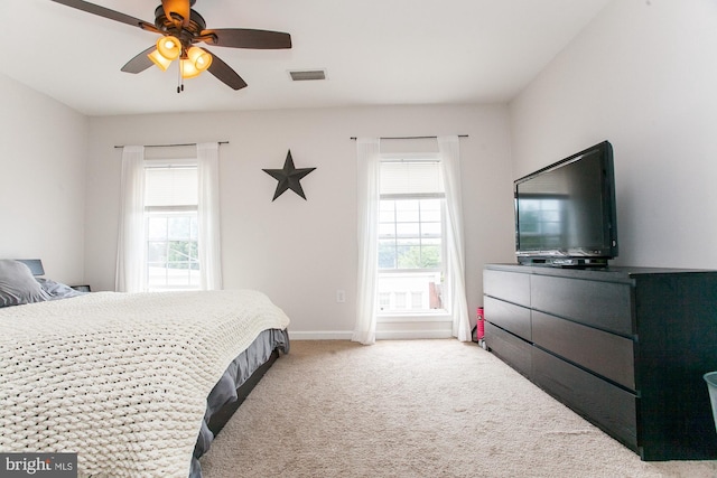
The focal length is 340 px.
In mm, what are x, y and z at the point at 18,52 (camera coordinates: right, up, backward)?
(-2641, 1453, -2635)

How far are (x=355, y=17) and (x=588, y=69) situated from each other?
1.72 meters

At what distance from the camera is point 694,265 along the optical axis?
5.67 feet

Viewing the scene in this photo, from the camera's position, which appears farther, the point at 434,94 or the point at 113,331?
the point at 434,94

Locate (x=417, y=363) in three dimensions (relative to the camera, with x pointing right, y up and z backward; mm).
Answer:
(481, -1017, -2773)

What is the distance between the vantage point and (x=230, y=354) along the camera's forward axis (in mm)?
1605

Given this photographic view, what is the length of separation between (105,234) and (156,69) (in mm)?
1951

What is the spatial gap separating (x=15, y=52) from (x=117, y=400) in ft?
10.4

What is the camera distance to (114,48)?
2623 millimetres

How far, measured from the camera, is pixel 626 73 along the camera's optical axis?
2.12 m

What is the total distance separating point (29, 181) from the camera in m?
3.14

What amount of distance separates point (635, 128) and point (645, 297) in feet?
3.97

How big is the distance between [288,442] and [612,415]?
151 cm

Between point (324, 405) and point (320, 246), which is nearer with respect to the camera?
point (324, 405)

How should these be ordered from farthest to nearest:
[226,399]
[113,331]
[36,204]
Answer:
[36,204]
[226,399]
[113,331]

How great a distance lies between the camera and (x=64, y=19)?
2295 millimetres

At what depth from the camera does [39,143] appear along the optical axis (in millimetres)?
3246

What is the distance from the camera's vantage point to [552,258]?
2.37 meters

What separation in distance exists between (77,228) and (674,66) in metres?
5.14

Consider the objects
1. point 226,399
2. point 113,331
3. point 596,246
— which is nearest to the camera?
point 113,331

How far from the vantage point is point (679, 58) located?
1.77 metres

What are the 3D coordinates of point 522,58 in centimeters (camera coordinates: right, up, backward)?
(139, 153, -287)
